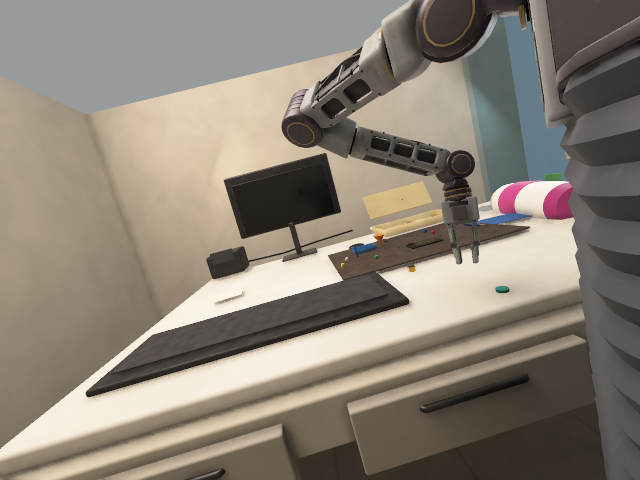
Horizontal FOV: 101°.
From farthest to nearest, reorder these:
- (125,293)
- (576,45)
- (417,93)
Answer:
1. (417,93)
2. (125,293)
3. (576,45)

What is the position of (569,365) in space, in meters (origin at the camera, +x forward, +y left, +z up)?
(0.582, -0.553, -0.278)

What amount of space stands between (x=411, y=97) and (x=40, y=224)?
3.43 metres

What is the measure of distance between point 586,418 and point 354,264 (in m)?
1.11

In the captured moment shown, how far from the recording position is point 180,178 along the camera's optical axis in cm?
275.0

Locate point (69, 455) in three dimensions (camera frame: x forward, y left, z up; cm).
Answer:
(60.0, 57.1, -49.2)

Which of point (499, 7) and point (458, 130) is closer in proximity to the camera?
point (499, 7)

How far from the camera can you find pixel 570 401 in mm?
593

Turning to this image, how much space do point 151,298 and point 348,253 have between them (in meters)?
2.40

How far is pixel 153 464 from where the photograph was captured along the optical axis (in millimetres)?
558

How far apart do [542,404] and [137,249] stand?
3301mm

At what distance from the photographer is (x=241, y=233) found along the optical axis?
6.725ft

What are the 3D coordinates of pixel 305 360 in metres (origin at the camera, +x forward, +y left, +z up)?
(0.646, 0.036, -0.296)

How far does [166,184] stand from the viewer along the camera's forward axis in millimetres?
2746

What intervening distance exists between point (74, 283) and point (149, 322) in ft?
2.90

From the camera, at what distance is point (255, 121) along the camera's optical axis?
274.4cm

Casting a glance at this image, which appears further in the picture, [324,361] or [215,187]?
[215,187]

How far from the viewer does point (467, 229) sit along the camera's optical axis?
1431 mm

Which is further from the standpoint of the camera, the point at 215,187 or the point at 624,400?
the point at 215,187

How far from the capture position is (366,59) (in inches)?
18.03

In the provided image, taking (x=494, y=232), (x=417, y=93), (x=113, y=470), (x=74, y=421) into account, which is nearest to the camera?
(x=113, y=470)

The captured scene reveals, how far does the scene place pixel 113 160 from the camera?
8.790ft

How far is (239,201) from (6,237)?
4.610ft
